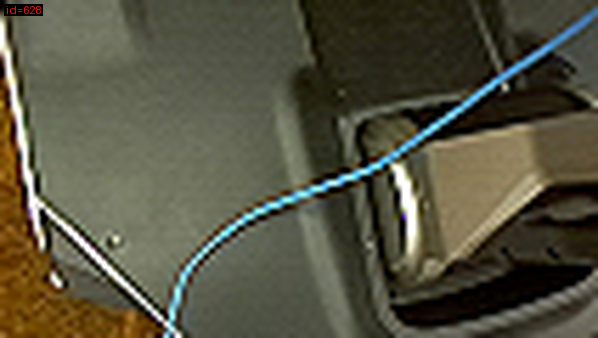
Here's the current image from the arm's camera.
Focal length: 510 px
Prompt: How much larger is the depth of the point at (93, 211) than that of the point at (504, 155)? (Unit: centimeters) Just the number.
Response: 10.9

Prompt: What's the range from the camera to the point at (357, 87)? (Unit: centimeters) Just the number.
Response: 44.5

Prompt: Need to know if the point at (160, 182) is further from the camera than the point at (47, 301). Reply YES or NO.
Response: NO

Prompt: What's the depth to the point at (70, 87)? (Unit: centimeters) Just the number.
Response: 38.6

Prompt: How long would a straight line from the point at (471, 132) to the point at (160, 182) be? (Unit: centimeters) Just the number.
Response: 22.5

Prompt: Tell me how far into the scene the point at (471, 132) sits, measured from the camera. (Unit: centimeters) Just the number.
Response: 34.2

